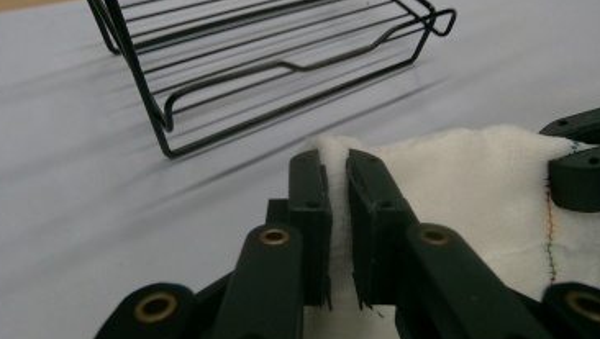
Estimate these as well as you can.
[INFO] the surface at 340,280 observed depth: 0.09 meters
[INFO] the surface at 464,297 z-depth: 0.05 meters
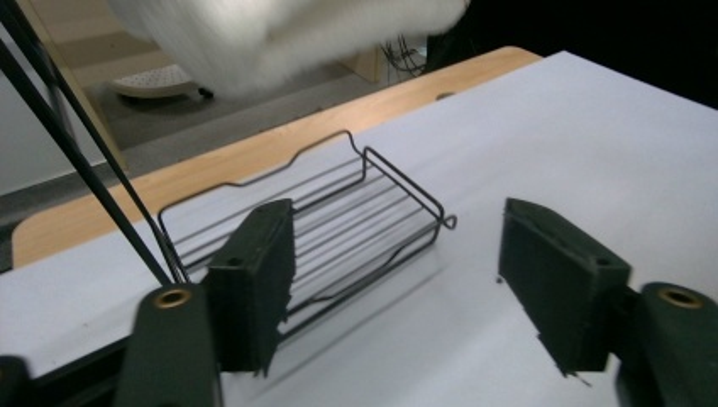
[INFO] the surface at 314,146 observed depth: 0.45 meters
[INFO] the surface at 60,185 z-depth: 1.20 meters
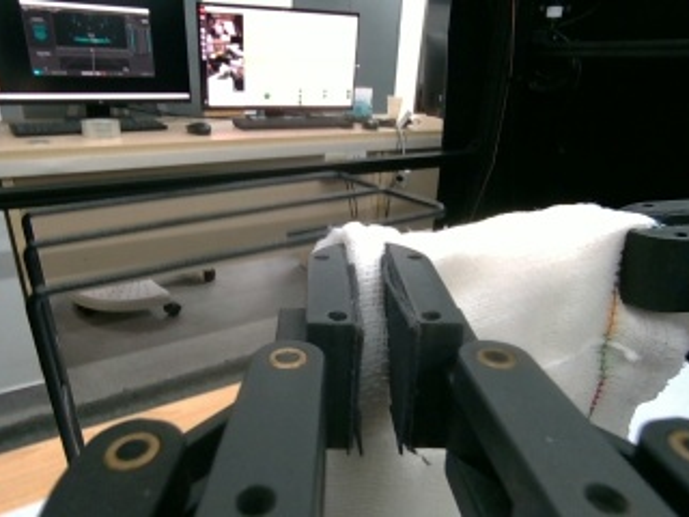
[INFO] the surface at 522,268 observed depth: 0.11 meters
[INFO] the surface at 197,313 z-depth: 1.82 meters
